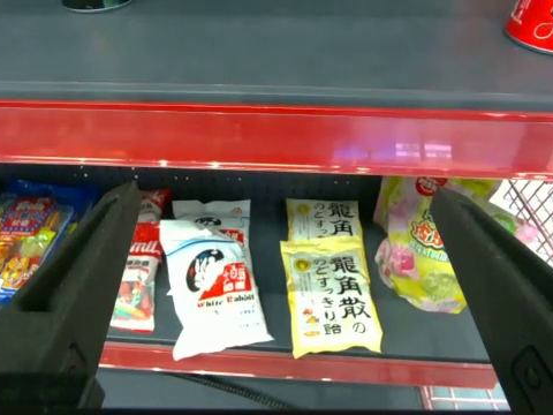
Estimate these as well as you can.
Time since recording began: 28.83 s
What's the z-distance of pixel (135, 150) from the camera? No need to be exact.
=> 8 inches or so.
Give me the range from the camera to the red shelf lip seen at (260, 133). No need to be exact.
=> I'd estimate 8 inches.
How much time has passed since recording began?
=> 28.83 s
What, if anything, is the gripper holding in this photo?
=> Nothing
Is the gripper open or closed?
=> The gripper is open, with its two jaws spread apart.
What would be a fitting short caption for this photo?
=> Robot gripper facing bagged sweets on a store shelf
